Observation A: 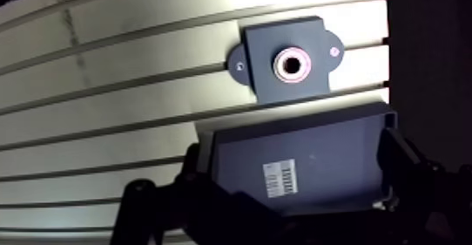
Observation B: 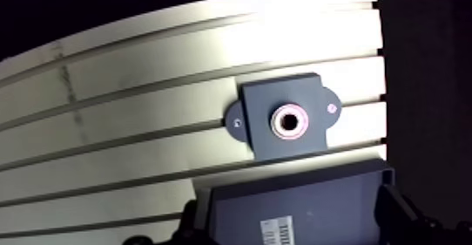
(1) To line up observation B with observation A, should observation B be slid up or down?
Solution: Up
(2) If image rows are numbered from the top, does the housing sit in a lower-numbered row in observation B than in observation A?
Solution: No
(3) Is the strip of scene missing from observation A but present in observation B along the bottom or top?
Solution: Top
